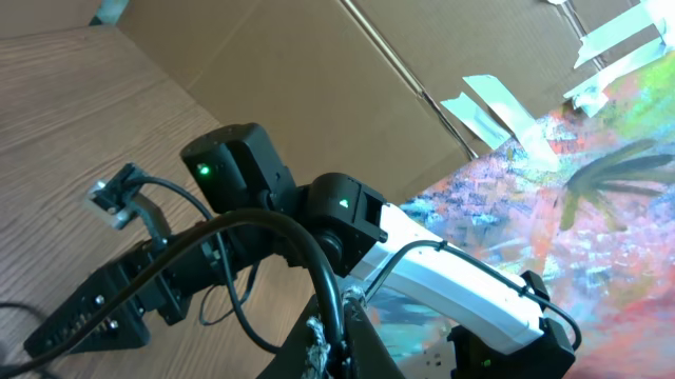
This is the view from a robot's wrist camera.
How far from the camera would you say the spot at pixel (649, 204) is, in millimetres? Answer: about 825 millimetres
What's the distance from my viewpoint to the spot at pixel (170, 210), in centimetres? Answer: about 64 centimetres
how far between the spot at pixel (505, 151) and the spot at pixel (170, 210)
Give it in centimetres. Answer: about 77 centimetres
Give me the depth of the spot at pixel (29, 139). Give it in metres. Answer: about 0.52 metres
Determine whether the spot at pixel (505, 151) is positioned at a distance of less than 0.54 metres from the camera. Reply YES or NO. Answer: NO
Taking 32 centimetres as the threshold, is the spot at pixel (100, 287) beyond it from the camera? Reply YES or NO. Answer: NO
